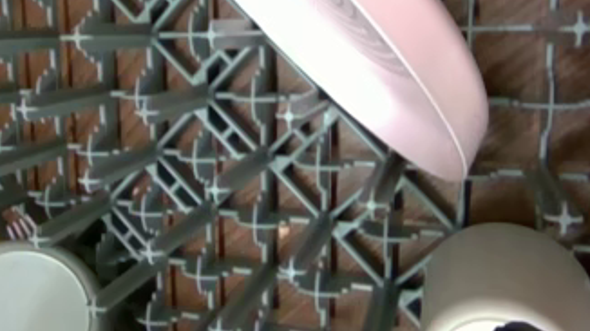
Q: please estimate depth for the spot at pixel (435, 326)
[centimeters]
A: 24.5
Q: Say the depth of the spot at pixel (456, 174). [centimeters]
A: 21.6
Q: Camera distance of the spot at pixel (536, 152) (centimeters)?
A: 32.5
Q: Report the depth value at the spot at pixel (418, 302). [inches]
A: 14.3
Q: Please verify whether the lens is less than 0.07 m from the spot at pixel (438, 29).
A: no
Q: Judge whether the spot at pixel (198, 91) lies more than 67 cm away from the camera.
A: no
